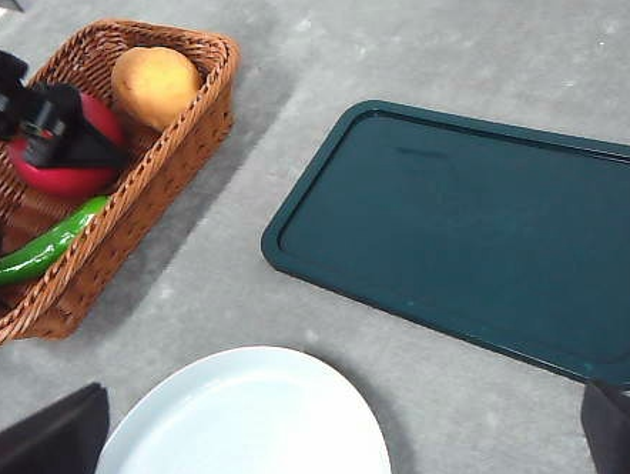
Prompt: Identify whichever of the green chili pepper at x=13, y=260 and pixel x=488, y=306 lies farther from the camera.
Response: The green chili pepper at x=13, y=260

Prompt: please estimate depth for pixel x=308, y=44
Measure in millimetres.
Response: About 588 mm

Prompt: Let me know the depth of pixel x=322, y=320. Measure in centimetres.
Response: About 41.7 cm

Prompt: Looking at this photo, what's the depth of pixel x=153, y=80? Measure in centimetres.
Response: About 51.0 cm

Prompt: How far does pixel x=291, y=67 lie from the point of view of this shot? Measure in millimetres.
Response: About 578 mm

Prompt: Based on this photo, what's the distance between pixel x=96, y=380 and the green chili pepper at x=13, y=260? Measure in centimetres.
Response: About 11.3 cm

